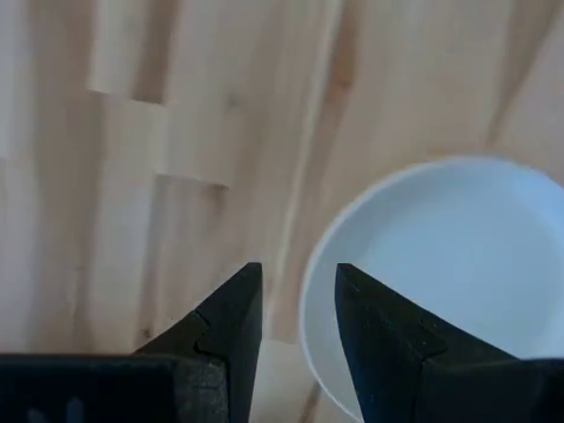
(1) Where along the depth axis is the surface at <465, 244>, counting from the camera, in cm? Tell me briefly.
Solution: The surface at <465, 244> is at a depth of 24.8cm.
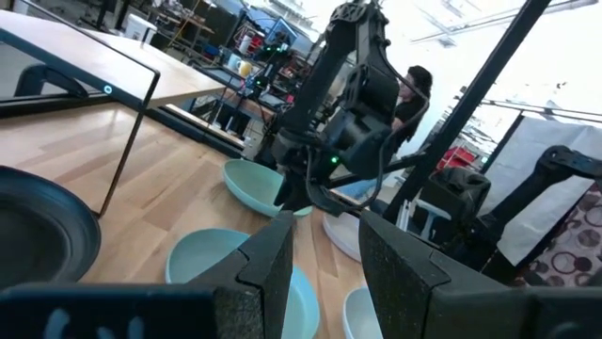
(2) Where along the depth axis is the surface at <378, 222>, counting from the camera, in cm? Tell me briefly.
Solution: The surface at <378, 222> is at a depth of 9.3cm.
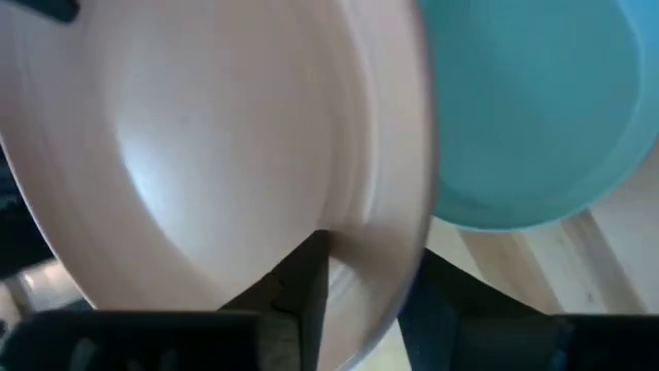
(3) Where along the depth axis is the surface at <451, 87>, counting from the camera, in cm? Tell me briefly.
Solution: The surface at <451, 87> is at a depth of 24.5cm.
